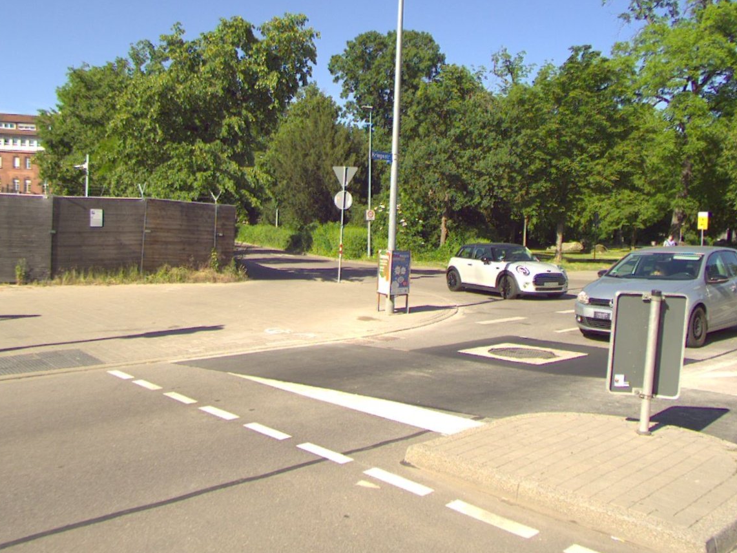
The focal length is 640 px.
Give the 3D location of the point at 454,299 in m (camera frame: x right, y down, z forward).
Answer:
(2.12, 0.54, 16.59)

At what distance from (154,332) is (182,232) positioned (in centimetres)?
811

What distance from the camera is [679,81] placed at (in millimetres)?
42557

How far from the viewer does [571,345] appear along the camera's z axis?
9.89 meters

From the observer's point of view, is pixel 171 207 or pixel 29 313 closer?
pixel 29 313

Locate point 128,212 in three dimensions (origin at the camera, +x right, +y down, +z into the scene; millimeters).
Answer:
(-6271, -1592, 16062)

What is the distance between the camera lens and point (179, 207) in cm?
1712

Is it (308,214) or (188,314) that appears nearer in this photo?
(188,314)

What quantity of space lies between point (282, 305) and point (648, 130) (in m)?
28.9

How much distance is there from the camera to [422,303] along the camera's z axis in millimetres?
15093

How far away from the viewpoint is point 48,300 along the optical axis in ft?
40.1

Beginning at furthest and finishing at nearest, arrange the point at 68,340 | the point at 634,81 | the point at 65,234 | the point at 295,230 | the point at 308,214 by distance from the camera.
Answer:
the point at 295,230
the point at 308,214
the point at 634,81
the point at 65,234
the point at 68,340

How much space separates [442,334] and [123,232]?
945 centimetres

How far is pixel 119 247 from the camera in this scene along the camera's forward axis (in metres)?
16.1

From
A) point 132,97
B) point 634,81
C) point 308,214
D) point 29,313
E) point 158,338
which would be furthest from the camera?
point 308,214

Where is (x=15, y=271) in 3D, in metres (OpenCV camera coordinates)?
(-8.44, -0.10, 14.53)

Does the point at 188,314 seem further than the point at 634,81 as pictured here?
No

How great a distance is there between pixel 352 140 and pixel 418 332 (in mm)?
41258

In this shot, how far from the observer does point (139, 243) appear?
16.4 metres

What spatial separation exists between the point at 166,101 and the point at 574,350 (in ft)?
50.1

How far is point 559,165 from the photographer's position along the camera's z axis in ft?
117

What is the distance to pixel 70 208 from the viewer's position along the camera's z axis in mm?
15128

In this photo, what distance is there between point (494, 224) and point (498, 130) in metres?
11.8
